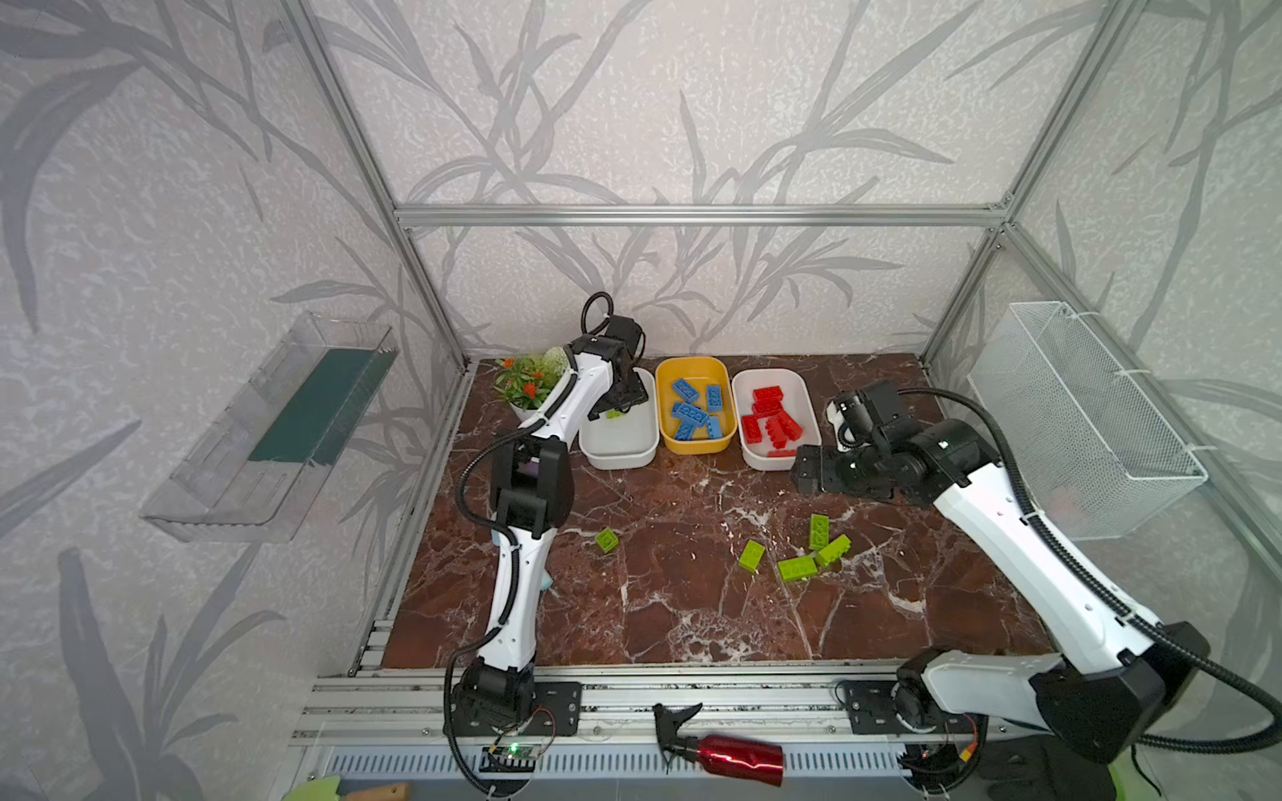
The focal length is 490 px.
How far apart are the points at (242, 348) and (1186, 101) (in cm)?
129.5
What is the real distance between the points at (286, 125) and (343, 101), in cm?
11.3
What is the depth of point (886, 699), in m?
0.751
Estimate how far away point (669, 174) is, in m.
0.921
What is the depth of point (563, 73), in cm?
79.6
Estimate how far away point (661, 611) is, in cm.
84.9
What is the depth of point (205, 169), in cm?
60.0
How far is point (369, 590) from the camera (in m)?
0.911
